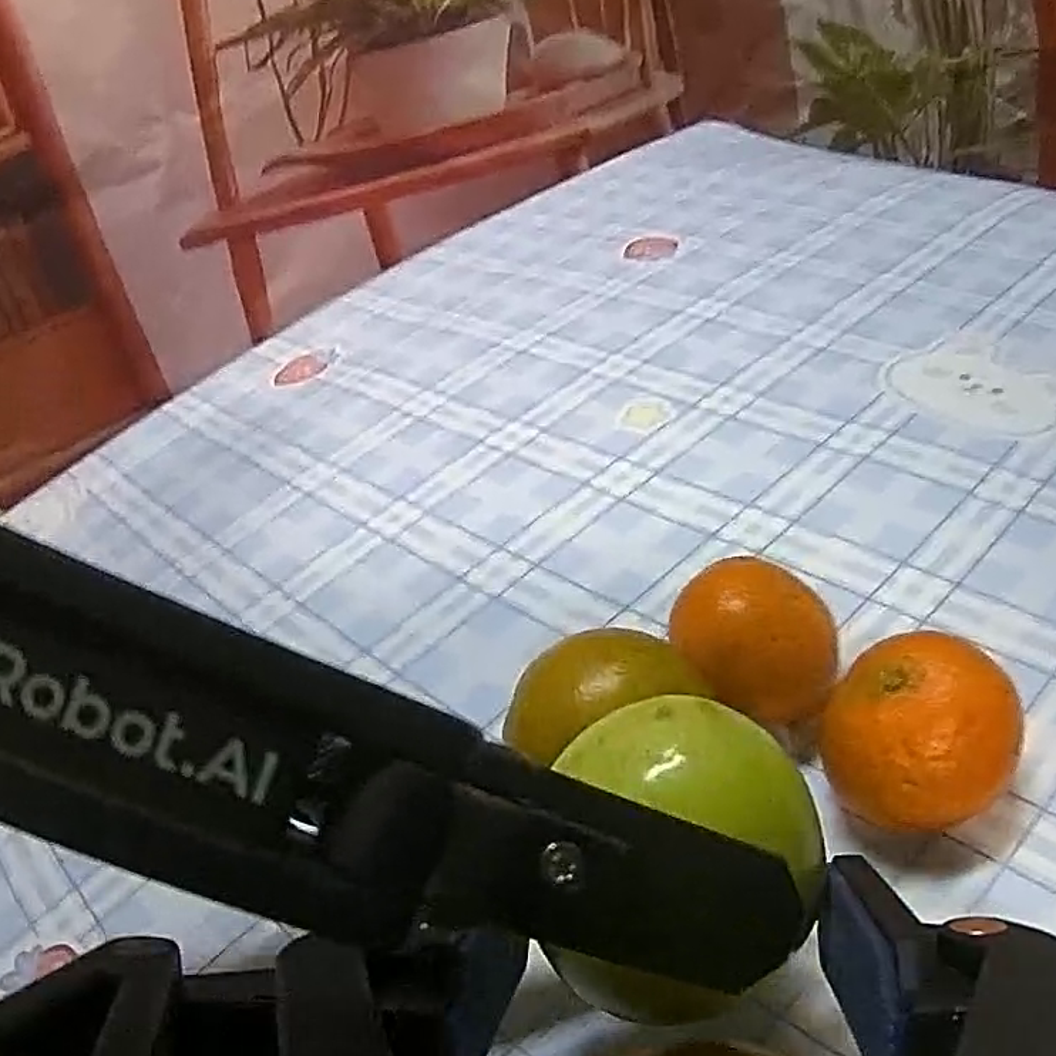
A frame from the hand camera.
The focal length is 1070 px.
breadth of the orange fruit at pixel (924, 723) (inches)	1.5
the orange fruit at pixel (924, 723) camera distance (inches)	7.4
